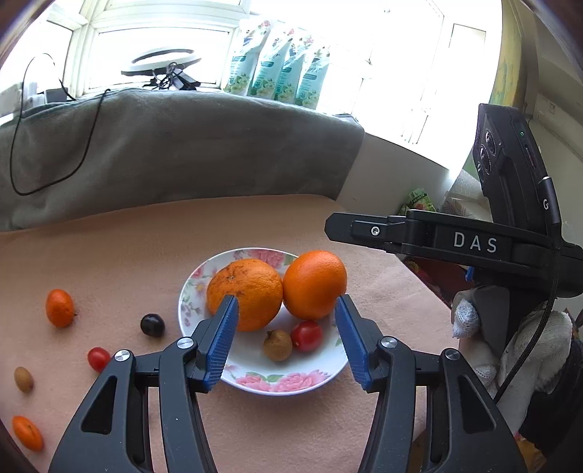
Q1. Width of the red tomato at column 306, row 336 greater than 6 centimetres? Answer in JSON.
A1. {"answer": false}

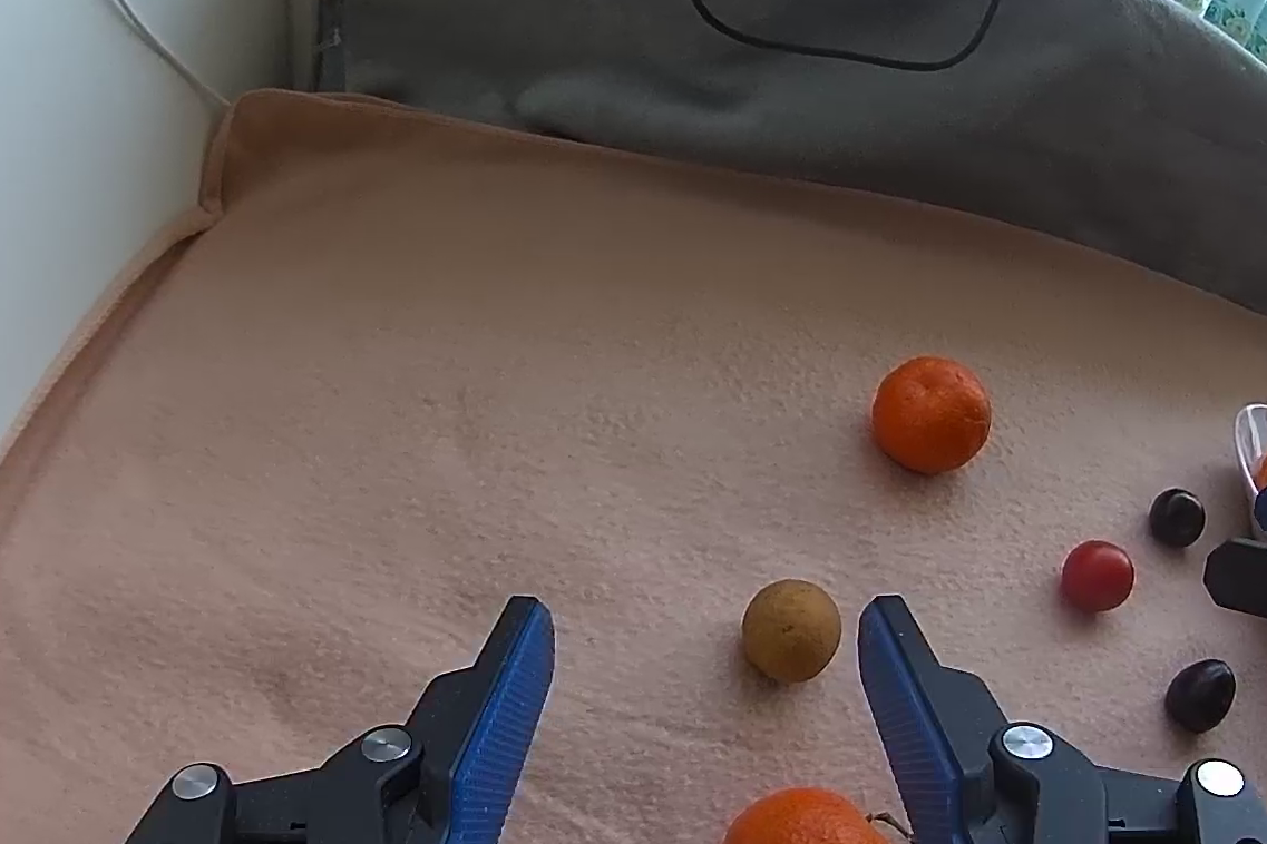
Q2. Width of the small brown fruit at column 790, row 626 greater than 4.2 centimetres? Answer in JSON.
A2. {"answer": false}

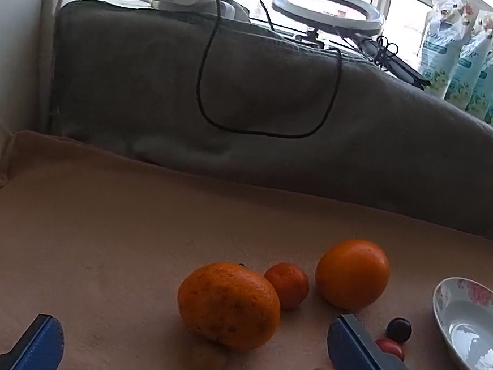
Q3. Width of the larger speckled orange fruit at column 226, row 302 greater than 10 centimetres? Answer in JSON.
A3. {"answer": false}

